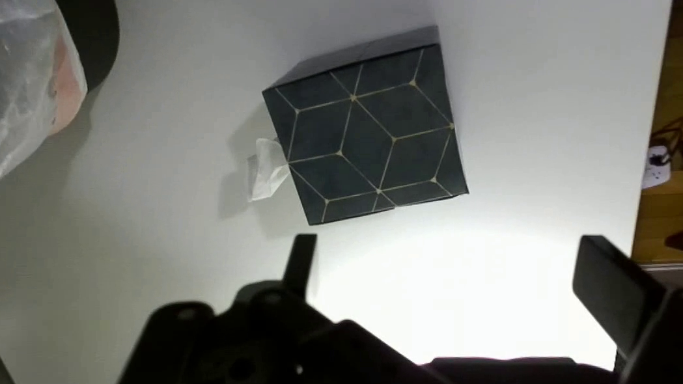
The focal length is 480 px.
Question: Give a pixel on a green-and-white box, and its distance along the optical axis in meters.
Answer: The camera can't see the green-and-white box from here.

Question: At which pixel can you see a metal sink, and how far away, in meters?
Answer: I can't answer that: there isn't a metal sink in the photo.

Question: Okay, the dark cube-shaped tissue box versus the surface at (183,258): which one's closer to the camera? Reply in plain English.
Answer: Looking at the dark cube-shaped tissue box and the surface at (183,258), the camera sits closer to the dark cube-shaped tissue box.

